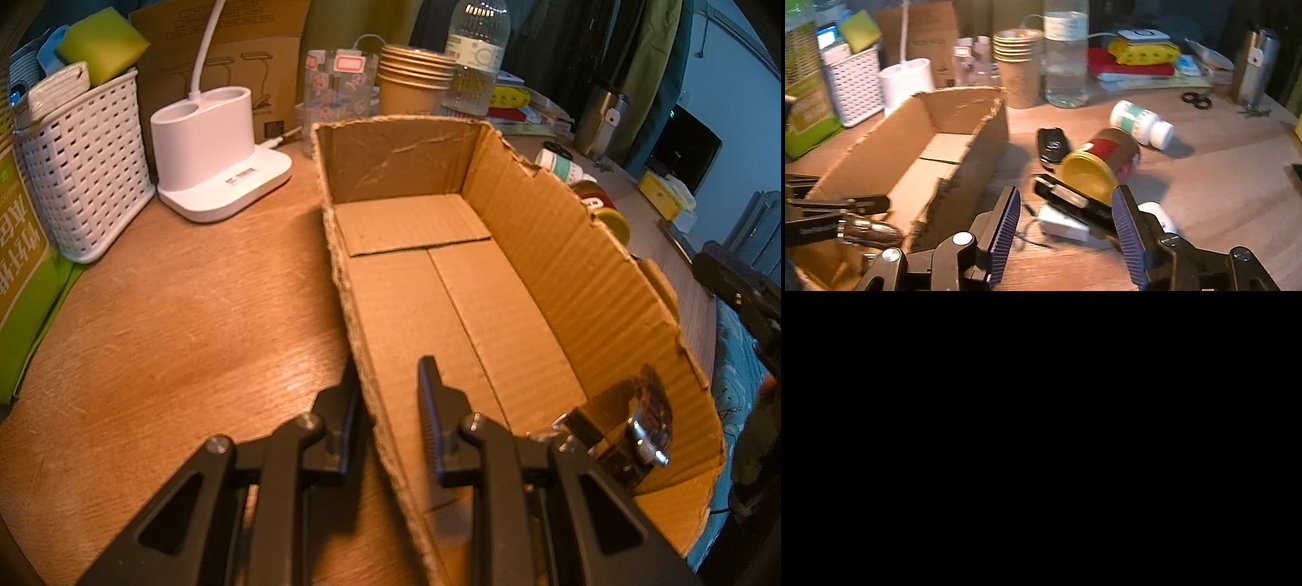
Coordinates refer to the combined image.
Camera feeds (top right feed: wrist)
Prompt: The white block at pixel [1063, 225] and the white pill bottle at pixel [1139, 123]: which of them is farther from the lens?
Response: The white pill bottle

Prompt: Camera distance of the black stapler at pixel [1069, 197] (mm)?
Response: 187 mm

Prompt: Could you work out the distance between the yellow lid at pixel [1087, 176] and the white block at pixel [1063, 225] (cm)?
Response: 4.9 cm

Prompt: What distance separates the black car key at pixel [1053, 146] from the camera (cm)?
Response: 28.0 cm

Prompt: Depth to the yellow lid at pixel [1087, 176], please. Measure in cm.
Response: 21.6 cm

